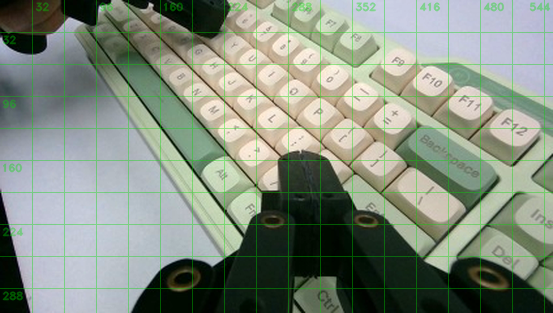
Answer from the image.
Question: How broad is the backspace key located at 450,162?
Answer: 18 millimetres.

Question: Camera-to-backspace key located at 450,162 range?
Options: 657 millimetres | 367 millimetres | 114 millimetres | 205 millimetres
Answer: 114 millimetres

